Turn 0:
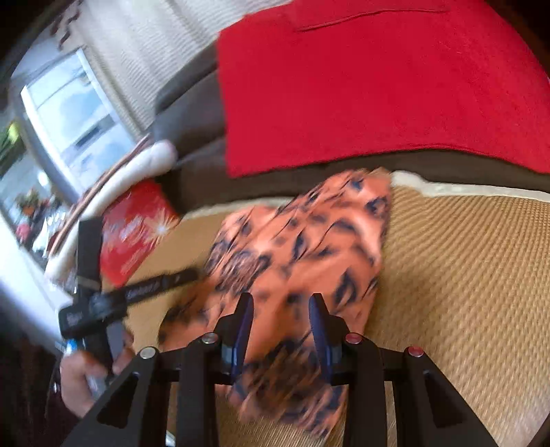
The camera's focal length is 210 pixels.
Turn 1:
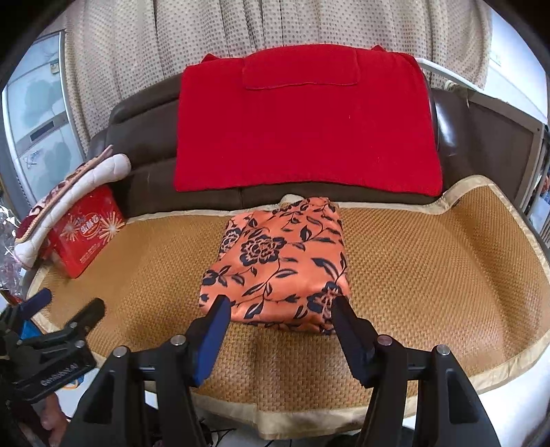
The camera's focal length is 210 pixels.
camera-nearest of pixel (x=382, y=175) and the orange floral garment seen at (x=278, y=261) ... The orange floral garment seen at (x=278, y=261)
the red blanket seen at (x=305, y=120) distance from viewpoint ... 0.540 meters
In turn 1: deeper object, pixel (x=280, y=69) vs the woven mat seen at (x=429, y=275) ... Pixel (x=280, y=69)
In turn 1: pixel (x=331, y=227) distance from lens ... 0.371 meters
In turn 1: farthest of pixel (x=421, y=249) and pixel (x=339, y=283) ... Pixel (x=421, y=249)
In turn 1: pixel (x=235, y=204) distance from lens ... 0.641 meters
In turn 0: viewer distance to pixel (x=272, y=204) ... 0.438 meters
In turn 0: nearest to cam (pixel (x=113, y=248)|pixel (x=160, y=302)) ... Pixel (x=160, y=302)
